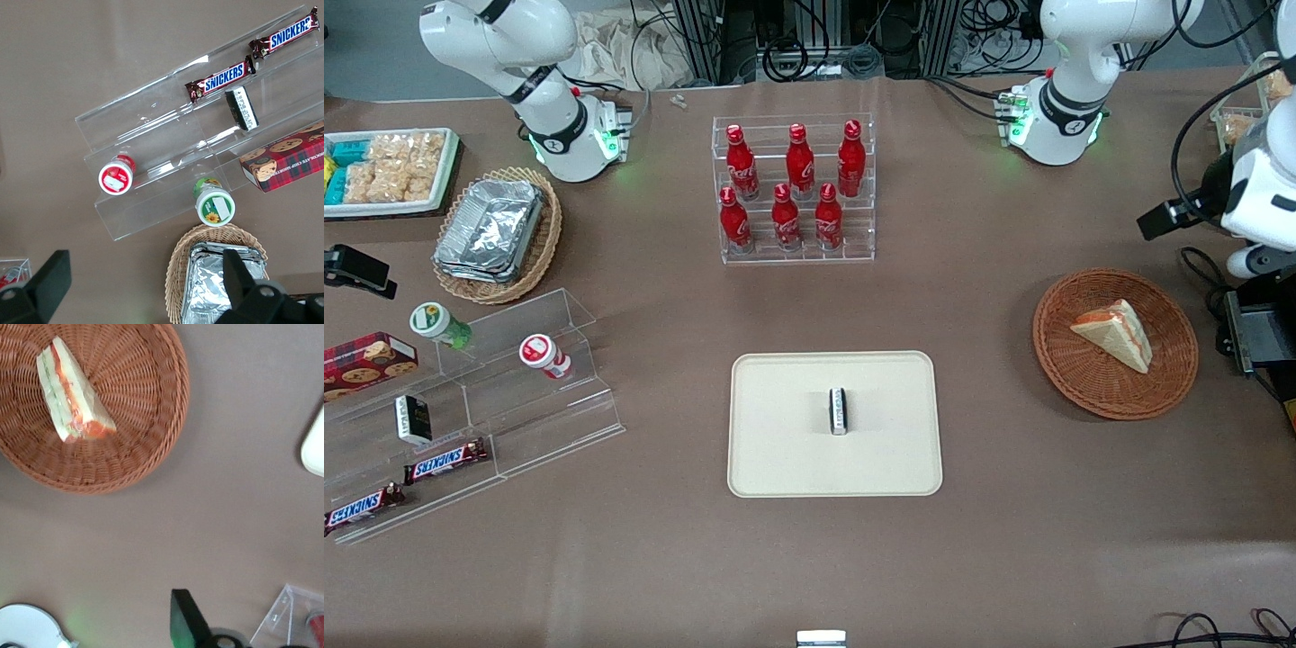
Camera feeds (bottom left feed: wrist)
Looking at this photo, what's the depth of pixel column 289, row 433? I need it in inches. Around 21.8 inches.
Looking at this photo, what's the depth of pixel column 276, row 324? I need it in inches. Around 19.6 inches.
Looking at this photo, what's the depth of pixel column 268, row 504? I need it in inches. Around 23.5 inches.
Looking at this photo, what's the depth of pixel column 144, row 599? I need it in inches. Around 26.2 inches.
